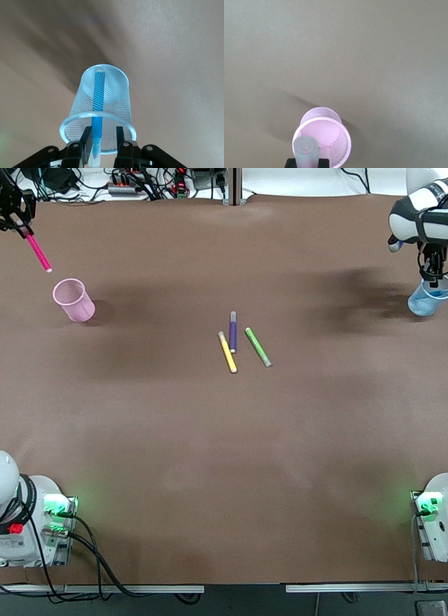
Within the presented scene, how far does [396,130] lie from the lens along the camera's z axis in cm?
44.2

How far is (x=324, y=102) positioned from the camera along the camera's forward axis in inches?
16.73

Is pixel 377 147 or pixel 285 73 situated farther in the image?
pixel 377 147

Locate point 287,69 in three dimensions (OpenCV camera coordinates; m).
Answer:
(-0.091, -0.027, 0.414)

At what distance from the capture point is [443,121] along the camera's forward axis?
44.8cm

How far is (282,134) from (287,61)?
139 millimetres

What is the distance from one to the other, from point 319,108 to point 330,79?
5.6 cm

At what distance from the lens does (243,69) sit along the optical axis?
0.407 metres

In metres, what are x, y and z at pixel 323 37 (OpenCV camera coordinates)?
(-0.024, -0.085, 0.414)

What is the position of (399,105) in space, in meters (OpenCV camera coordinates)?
(0.121, 0.042, 0.438)

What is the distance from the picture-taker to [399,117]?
44.0 cm

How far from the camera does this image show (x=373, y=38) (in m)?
0.422

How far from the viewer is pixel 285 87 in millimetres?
417

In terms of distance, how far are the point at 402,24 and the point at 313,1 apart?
0.548 ft

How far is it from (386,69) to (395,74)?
19 mm

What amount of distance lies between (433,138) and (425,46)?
182 mm

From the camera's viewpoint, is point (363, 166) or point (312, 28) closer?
point (312, 28)

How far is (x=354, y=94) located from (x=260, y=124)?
0.188m

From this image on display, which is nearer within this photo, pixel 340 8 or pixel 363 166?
pixel 340 8

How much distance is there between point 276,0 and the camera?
40.2 cm

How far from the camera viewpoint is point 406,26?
425mm
